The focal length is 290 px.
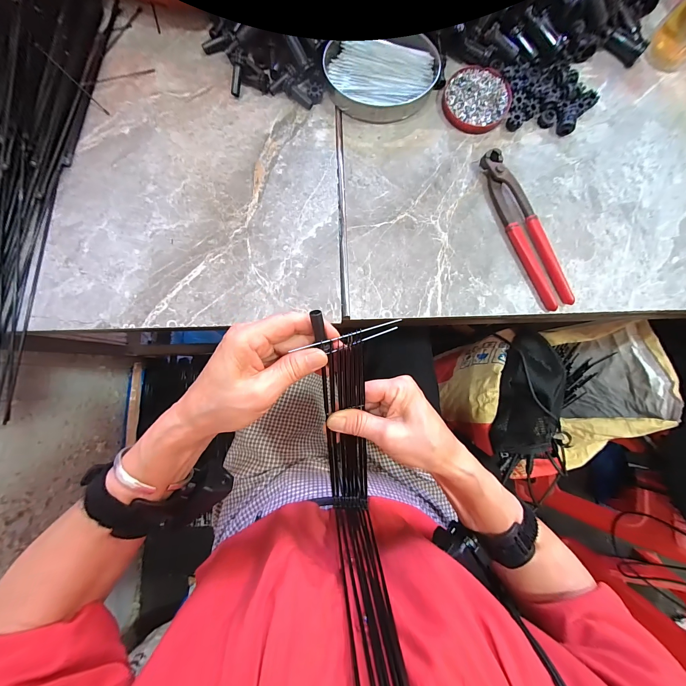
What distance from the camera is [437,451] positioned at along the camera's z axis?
0.251m

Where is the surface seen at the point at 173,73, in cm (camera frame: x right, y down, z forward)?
(-20.9, -33.2, 35.8)

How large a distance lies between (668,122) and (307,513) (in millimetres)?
655

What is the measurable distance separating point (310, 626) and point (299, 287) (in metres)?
0.291

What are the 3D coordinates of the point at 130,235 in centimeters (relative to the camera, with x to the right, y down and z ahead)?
(-24.6, -12.4, 33.5)

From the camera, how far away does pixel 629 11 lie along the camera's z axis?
0.368 metres

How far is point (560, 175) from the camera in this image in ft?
1.186

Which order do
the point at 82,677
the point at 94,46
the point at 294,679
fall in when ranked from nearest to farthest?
1. the point at 294,679
2. the point at 82,677
3. the point at 94,46

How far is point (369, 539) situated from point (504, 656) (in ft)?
0.421

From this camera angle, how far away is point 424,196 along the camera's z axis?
35.4 centimetres

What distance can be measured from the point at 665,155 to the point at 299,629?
63.1cm

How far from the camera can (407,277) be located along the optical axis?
0.342 metres

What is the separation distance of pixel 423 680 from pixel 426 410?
164mm

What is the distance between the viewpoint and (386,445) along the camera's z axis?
0.830 feet

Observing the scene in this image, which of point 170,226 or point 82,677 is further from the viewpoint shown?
point 170,226

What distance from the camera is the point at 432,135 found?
36.4 centimetres

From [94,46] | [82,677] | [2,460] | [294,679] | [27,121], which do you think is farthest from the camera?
[2,460]

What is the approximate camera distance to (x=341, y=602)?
0.687 feet

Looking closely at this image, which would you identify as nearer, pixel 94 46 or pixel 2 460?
pixel 94 46

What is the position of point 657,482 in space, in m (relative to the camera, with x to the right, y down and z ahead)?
(0.687, 0.304, 0.633)

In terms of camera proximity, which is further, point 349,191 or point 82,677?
point 349,191

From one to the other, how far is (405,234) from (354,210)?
67 millimetres

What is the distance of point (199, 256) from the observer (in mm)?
335
